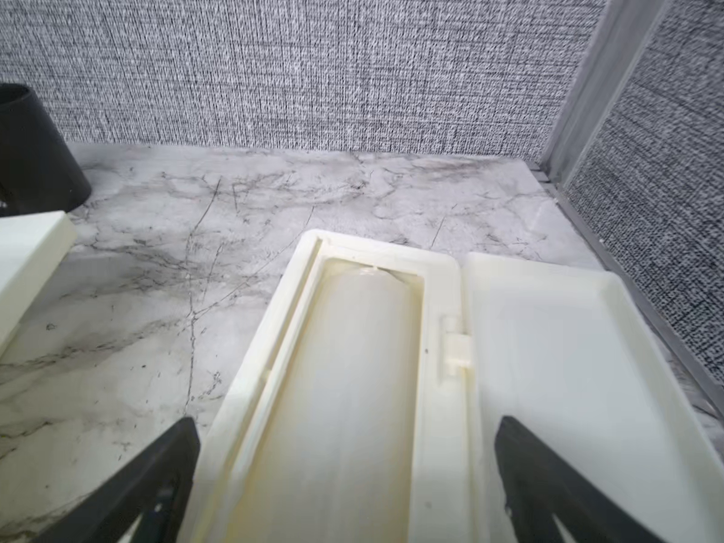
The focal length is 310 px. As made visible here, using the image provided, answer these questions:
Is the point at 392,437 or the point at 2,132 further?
the point at 2,132

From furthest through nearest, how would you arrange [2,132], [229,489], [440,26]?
[440,26] > [2,132] > [229,489]

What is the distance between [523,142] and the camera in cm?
39.3

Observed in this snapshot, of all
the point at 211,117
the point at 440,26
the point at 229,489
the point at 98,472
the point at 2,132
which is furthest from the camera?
the point at 211,117

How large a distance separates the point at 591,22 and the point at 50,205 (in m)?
0.567

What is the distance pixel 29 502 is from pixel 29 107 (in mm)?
284

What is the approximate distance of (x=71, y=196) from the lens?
11.52 inches

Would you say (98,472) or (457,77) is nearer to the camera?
(98,472)

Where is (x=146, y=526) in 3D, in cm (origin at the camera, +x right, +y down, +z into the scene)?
(-5.2, 5.7, 7.2)

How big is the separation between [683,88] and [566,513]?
0.408 meters

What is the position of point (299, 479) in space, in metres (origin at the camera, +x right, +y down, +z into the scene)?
(-0.021, 0.064, 0.102)

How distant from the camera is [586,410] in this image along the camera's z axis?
0.152m

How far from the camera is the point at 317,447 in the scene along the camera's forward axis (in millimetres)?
108

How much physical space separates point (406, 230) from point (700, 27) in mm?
310

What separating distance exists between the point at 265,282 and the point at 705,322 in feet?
1.179

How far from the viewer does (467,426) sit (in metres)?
0.105

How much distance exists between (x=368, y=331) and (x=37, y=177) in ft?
1.109

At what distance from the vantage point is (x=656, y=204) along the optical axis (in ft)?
1.045

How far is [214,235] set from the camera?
28.4 centimetres

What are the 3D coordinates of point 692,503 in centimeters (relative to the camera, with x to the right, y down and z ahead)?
(13.6, 8.9, 13.4)

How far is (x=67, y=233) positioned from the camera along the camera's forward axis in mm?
161

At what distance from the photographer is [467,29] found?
331 millimetres

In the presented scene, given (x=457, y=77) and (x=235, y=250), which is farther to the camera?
(x=457, y=77)
